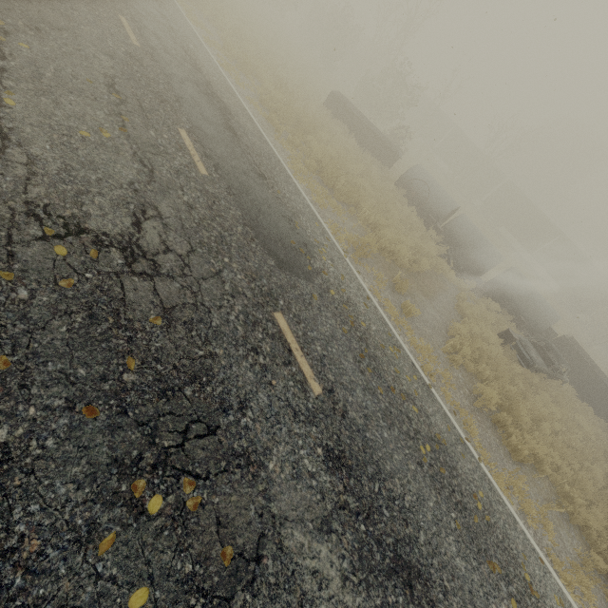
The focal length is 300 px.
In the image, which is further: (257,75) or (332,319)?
(257,75)

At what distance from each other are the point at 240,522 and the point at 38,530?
1656 mm

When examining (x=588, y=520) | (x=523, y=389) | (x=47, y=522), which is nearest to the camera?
(x=47, y=522)

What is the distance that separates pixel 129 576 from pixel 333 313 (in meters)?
4.77

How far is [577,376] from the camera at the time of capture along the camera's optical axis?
659 inches

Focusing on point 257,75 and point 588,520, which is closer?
point 588,520

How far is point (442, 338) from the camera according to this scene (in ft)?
31.9

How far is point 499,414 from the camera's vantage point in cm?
820

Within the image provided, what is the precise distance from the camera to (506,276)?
1666 cm

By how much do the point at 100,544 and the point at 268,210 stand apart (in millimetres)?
6310

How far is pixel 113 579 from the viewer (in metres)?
2.38

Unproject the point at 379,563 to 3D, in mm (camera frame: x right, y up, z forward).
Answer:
(916, -3152, 3688)

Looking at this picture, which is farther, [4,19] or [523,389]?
[523,389]

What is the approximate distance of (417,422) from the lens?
19.3ft

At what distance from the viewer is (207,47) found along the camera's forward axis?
1209cm

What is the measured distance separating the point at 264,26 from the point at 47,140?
26.8 m

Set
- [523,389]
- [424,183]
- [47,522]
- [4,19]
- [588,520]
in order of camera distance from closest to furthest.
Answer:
[47,522] < [4,19] < [588,520] < [523,389] < [424,183]

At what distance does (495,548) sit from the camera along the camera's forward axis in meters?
5.14

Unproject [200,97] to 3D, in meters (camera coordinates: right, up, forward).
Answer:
(-2.91, 5.84, 8.59)
